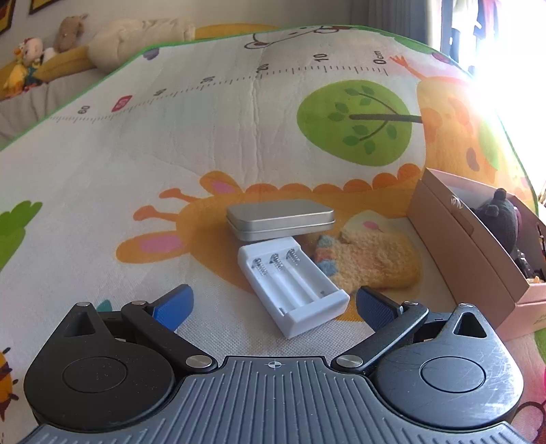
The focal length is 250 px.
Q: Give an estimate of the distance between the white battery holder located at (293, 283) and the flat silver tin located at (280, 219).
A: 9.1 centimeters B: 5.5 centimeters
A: B
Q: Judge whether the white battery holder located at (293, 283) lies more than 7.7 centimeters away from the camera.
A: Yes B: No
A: A
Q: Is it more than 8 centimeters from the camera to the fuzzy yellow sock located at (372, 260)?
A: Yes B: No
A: A
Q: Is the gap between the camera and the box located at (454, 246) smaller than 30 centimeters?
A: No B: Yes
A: B
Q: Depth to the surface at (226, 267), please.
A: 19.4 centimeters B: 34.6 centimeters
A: A
